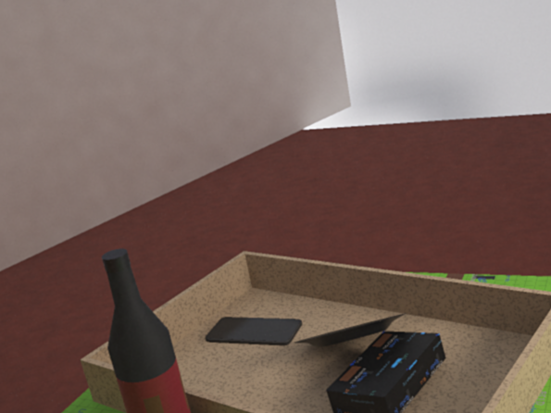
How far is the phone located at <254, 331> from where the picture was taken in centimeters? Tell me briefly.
The phone located at <254, 331> lies at roughly 120.6 cm from the camera.
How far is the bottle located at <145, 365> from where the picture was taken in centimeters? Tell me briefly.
The bottle located at <145, 365> lies at roughly 84.6 cm from the camera.
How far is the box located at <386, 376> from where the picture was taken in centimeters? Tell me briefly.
The box located at <386, 376> lies at roughly 94.0 cm from the camera.
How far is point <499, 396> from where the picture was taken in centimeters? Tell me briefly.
Point <499, 396> lies at roughly 82.3 cm from the camera.
